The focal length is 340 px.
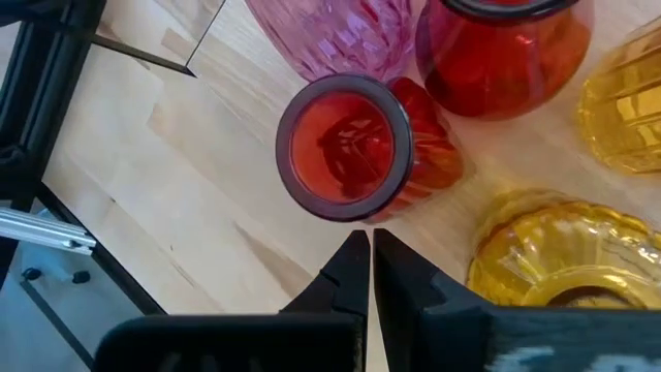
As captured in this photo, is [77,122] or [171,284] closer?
[171,284]

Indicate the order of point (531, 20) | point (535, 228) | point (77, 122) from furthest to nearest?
point (77, 122)
point (535, 228)
point (531, 20)

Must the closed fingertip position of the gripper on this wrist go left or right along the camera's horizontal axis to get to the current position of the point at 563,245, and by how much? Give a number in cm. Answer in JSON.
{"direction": "right", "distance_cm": 5.3}

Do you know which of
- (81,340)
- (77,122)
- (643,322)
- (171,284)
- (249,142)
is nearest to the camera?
(643,322)

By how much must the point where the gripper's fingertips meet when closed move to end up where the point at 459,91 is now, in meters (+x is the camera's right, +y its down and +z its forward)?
(0.040, -0.058, 0.028)

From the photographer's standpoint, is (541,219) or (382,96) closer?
(382,96)

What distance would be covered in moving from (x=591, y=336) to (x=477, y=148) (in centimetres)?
15.1

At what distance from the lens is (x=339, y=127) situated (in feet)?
0.294

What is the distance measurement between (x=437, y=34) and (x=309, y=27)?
0.169 feet

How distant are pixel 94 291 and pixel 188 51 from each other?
1.764 meters

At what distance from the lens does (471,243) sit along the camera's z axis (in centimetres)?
17.8

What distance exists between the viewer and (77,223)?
36.1cm

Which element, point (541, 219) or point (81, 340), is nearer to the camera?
point (541, 219)

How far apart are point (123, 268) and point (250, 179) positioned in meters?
0.186

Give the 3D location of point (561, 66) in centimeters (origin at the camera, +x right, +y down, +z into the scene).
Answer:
(8.4, -4.5, 12.4)

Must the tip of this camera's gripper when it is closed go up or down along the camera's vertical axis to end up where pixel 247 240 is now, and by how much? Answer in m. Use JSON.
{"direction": "down", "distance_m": 0.027}

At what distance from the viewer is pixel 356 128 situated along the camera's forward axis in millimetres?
89

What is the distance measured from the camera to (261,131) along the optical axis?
8.58 inches

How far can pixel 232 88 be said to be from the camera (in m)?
0.224

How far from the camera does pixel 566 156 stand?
0.526 feet

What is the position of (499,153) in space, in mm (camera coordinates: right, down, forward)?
(83, -17, 171)

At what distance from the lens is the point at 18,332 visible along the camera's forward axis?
1.841 meters

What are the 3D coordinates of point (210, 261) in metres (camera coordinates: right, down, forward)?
(-0.113, 0.067, 0.298)

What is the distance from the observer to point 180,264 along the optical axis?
31.2 cm

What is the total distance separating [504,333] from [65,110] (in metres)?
0.452

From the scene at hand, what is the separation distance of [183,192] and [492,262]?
0.275m

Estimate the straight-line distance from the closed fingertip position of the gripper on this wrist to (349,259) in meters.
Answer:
0.030
